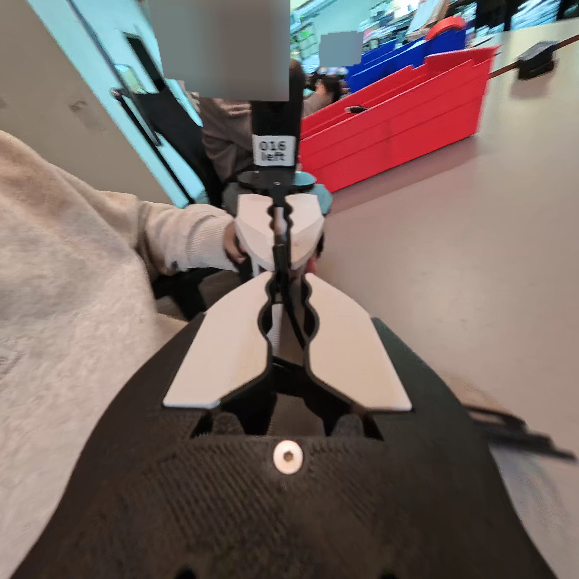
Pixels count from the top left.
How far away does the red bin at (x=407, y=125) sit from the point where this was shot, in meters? The depth is 0.373 meters.
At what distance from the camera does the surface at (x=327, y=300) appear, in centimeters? Close to 10.6 centimeters.
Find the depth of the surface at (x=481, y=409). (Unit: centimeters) Roughly 14.6 centimeters from the viewpoint.
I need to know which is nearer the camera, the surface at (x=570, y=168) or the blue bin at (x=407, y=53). The surface at (x=570, y=168), by the look of it.
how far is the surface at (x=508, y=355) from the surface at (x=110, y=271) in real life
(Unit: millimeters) About 359 millimeters.
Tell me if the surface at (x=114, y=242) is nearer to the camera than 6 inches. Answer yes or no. No.
